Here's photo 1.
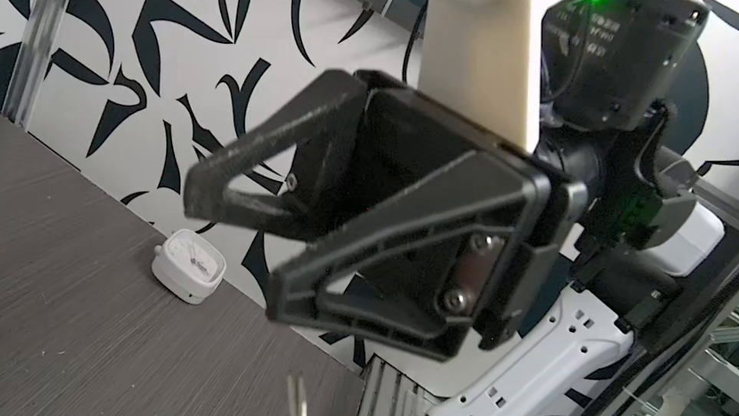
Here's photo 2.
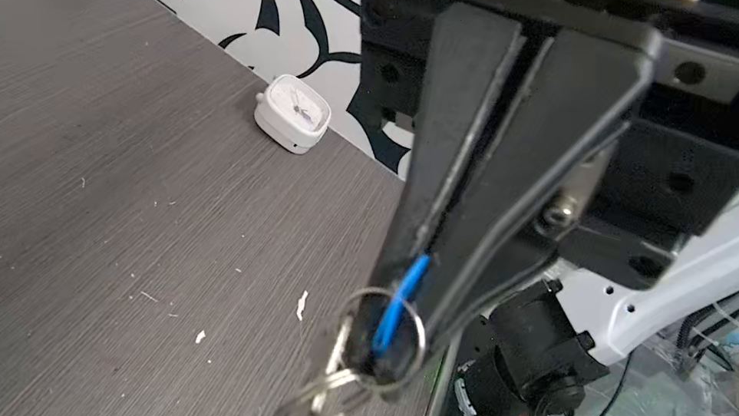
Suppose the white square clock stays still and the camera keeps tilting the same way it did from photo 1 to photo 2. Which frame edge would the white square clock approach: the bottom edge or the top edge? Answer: the top edge
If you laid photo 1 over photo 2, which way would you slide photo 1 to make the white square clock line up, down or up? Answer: up
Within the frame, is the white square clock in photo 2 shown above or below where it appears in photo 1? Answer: above
